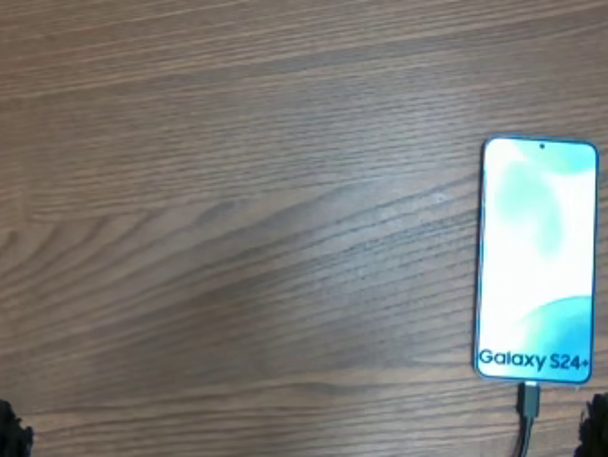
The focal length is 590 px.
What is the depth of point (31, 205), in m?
0.395
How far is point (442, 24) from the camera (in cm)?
40.4
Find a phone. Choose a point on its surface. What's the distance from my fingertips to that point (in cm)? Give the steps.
Where the fingertips would meet: pixel (302, 434), depth ≈ 9.5 cm
Phone: pixel (542, 170), depth ≈ 38.6 cm
Forward = object depth - fingertip depth = 38.6 - 9.5 = 29.1 cm
Right of the fingertips ≈ 15.5 cm
Down from the fingertips ≈ -7.1 cm
Total distance = √(forward² + right² + down²) = √(29.1² + 15.5² + (-7.1)²) = 33.7 cm
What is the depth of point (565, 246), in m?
0.382
